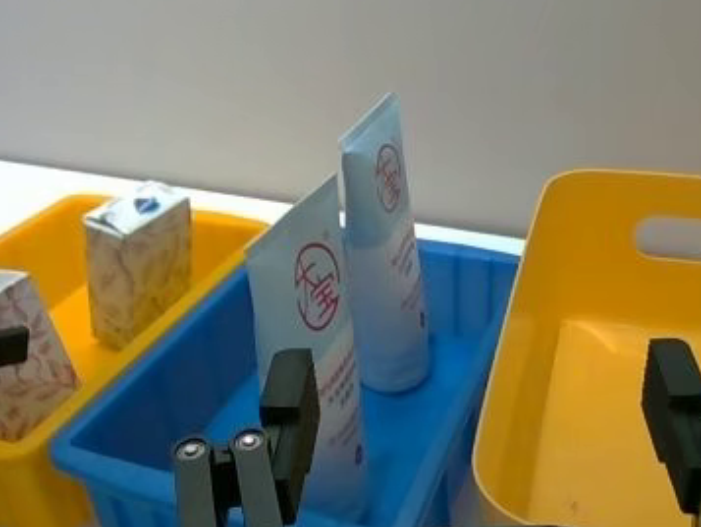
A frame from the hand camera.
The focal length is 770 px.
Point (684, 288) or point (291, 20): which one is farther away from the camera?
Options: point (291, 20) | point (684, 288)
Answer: point (291, 20)
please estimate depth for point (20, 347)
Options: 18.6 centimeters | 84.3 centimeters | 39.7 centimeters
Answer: 39.7 centimeters
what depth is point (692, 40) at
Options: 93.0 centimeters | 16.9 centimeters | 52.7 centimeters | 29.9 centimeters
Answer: 52.7 centimeters
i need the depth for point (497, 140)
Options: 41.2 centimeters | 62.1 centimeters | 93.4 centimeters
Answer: 62.1 centimeters
